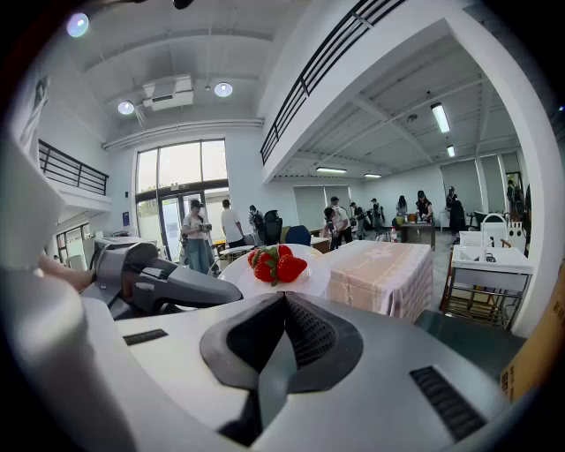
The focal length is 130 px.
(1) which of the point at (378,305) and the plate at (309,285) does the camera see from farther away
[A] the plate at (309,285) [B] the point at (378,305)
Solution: B
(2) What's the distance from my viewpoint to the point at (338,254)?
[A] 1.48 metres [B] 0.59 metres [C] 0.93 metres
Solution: C
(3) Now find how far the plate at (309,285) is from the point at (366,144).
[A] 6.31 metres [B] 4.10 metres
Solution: B
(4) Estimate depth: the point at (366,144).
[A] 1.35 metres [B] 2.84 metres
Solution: B
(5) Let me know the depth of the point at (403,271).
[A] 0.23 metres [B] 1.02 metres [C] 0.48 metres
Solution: C
